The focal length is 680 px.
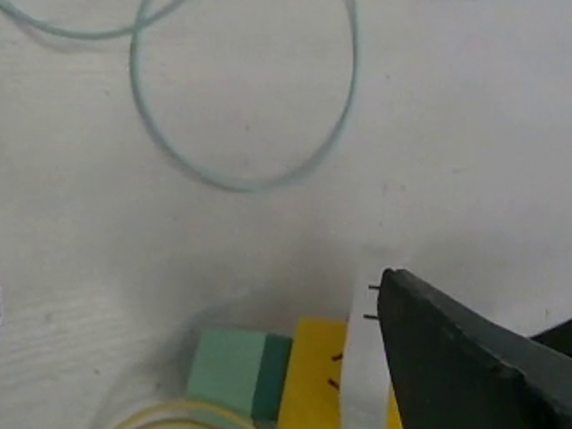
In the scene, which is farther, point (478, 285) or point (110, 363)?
point (478, 285)

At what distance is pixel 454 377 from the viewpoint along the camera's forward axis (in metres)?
0.107

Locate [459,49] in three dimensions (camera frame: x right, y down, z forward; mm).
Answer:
(109, -105, 432)

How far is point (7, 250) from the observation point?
0.280 meters

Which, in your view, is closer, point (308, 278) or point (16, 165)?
point (16, 165)

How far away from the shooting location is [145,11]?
30.6 cm

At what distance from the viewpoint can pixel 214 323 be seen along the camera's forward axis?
344 mm

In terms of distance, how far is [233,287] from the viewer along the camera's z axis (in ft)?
1.144

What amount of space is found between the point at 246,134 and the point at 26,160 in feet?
0.367

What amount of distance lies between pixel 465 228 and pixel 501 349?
35.7 centimetres

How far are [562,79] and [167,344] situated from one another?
344 millimetres

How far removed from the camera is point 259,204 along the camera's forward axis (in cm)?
35.3

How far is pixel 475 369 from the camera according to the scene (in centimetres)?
9.8

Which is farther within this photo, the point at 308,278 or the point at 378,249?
the point at 378,249

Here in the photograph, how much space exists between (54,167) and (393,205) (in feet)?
0.671

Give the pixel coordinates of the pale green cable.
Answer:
[233, 77]

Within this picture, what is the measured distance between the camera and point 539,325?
50.4cm

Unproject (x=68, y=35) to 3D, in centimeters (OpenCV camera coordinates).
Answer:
(-9.4, -7.8, 28.3)
